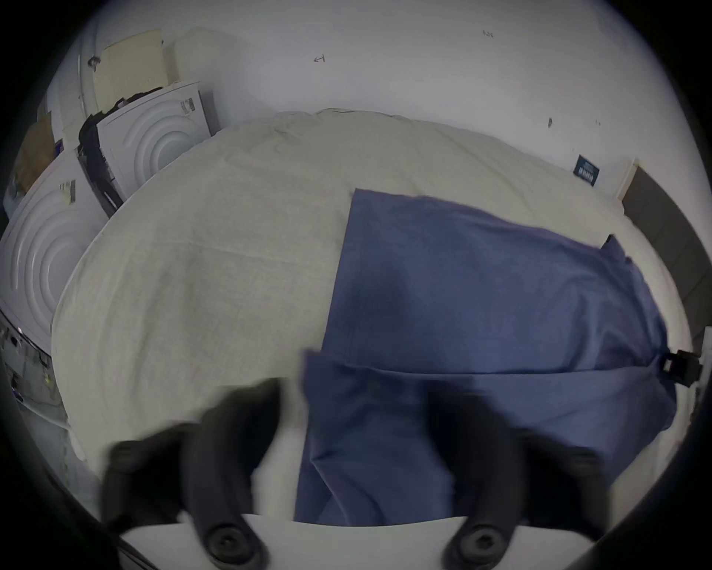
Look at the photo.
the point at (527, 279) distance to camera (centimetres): 16.7
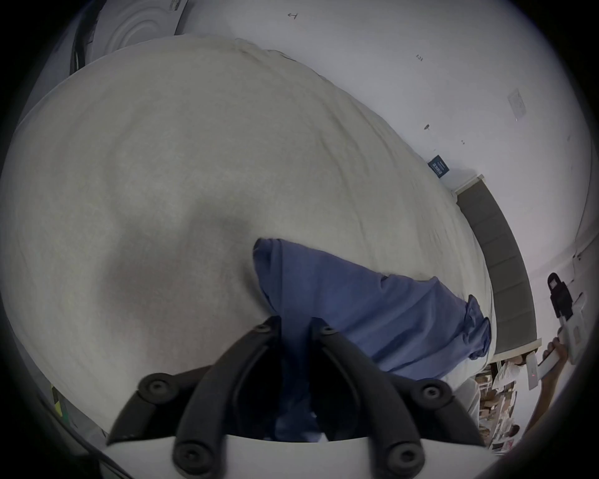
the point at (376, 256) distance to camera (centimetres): 18.2
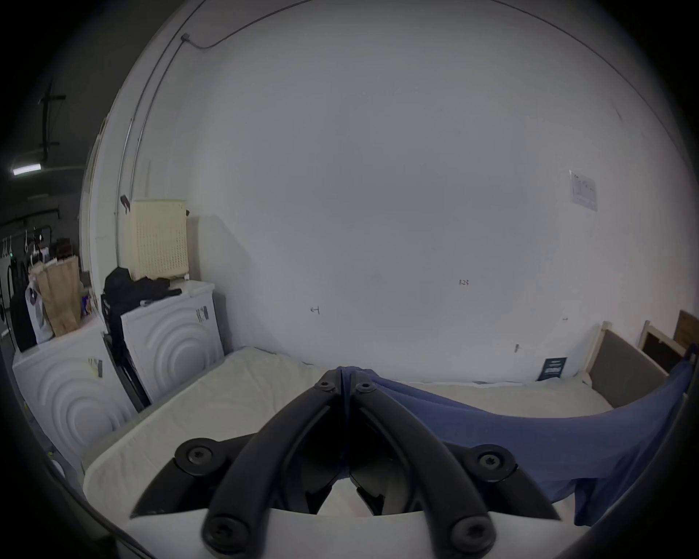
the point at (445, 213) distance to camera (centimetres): 72.9
